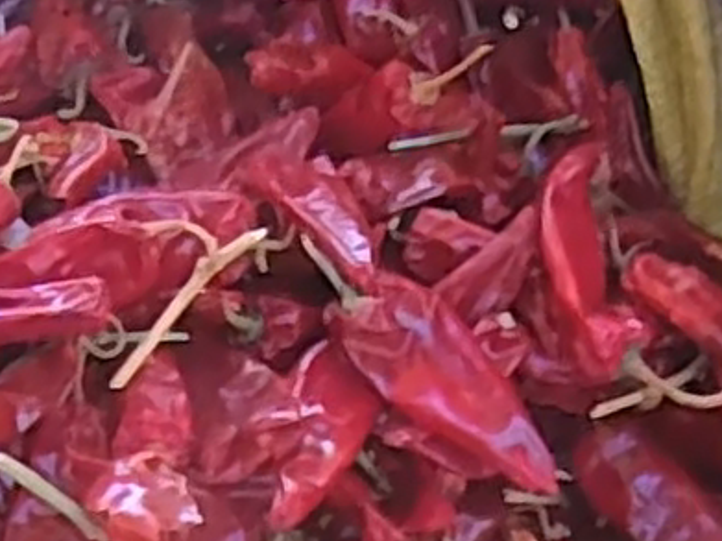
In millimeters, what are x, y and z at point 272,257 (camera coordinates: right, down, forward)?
(-33, -5, 470)

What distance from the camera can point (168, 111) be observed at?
0.491 m

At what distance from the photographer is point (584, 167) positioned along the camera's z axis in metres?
0.471

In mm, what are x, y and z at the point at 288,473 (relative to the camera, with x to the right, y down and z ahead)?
(-24, 66, 406)

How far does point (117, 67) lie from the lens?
539 mm

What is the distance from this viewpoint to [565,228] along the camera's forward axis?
45.4cm

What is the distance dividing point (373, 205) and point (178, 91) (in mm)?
92

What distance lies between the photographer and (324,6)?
61.0cm

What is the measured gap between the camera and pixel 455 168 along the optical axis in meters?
0.506

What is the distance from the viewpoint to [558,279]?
17.21 inches

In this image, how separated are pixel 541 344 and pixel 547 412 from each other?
0.028 meters

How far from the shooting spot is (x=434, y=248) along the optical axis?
469mm

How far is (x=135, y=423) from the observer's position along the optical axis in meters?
0.408

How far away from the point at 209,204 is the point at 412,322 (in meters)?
0.083

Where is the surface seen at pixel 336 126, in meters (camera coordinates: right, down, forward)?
(-0.010, -0.058, 0.509)
